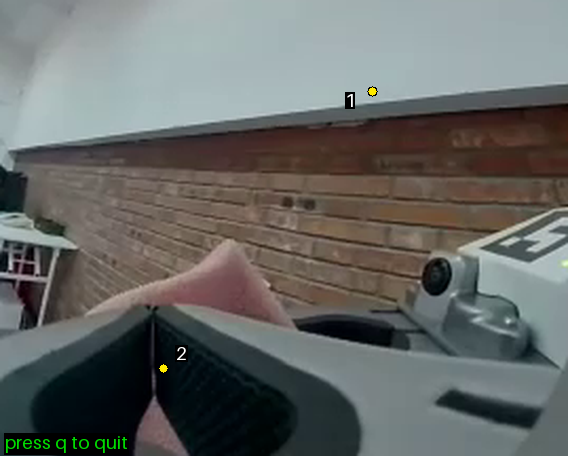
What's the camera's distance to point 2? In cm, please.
10.3 cm
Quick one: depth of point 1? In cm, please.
75.7 cm
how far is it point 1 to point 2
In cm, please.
78.9 cm
